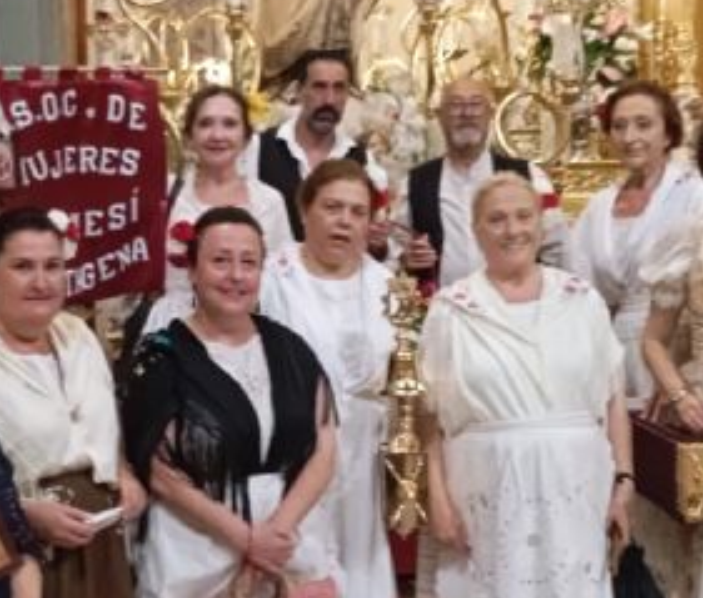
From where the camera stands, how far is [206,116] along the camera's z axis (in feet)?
14.1

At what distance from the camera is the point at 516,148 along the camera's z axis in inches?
253

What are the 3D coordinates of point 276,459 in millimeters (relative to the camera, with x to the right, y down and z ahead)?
(-167, 354, 3488)

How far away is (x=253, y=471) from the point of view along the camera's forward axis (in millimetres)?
3475

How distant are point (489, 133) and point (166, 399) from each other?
1.97m

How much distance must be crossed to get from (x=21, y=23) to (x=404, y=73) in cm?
174

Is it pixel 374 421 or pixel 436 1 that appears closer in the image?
pixel 374 421

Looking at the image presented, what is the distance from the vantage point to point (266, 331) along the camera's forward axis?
140 inches

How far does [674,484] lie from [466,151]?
1.47m

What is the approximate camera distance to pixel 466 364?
3788mm

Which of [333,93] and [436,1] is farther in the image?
[436,1]

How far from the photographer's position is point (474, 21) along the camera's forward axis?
9567 mm

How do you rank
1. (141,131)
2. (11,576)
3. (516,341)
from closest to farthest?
(11,576) → (516,341) → (141,131)

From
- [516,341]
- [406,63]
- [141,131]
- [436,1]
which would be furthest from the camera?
[406,63]

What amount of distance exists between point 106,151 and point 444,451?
133cm

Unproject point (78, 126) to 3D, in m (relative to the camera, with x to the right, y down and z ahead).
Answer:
(-0.76, -0.48, 4.40)

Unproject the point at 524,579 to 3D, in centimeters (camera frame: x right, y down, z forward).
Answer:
(41, 67, 380)

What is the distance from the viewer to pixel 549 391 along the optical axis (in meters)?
3.78

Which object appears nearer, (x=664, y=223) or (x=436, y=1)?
(x=664, y=223)

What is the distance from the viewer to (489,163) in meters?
5.02

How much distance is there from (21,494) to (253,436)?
0.54m

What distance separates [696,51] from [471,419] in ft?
23.0

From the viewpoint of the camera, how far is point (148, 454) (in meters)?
3.41
